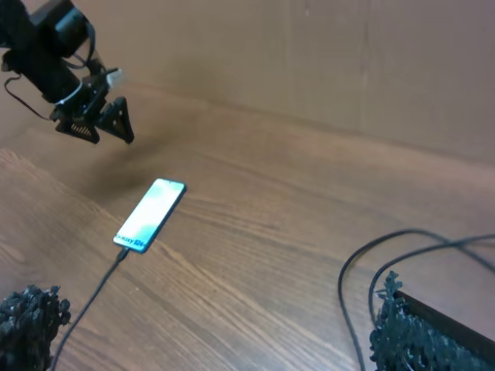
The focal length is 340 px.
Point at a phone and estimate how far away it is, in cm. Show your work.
Pixel: (141, 227)
Edges: (127, 247), (172, 180)
Span in the image = √((172 - 127)² + (247 - 180)²) = 81 px
Physical span ≈ 15.6 cm
Depth = focal length · physical span / span in the image = 340 · 15.6 / 81 = 65.5 cm
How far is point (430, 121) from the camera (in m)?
0.537
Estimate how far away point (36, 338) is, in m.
0.085
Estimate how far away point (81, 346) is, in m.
0.487
